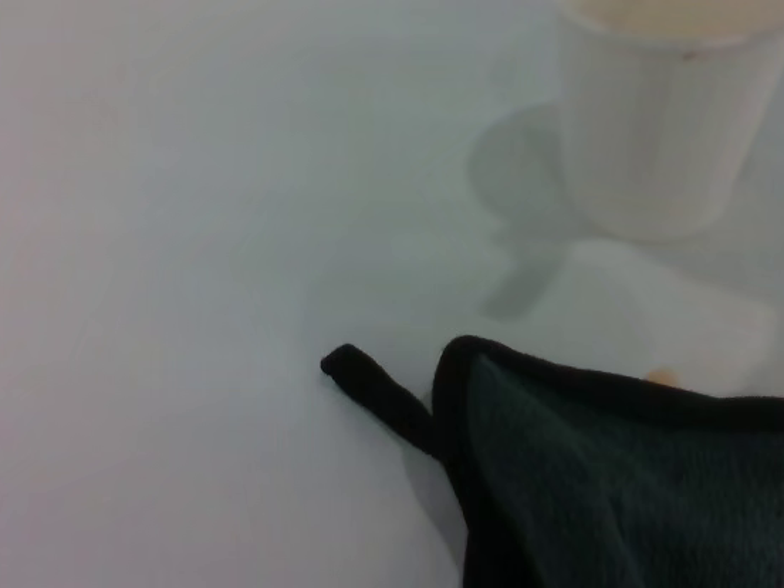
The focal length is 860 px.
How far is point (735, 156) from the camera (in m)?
0.261
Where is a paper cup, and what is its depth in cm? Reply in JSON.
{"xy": [679, 68], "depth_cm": 22.0}
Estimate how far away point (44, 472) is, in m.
0.240
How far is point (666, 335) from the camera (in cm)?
25.9
